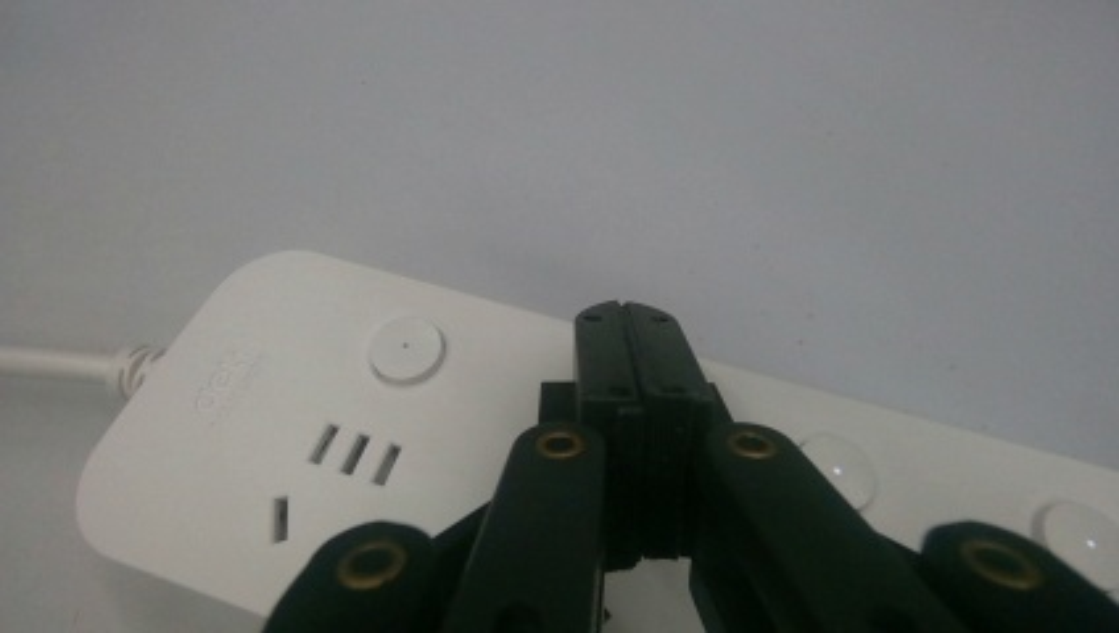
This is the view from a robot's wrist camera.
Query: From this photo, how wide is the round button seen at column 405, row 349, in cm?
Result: 1.5 centimetres
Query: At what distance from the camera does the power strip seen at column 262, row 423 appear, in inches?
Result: 4.2 inches
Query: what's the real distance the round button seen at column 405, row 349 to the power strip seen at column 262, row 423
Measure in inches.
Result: 1.1 inches
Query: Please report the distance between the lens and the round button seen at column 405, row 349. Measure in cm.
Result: 11.3 centimetres
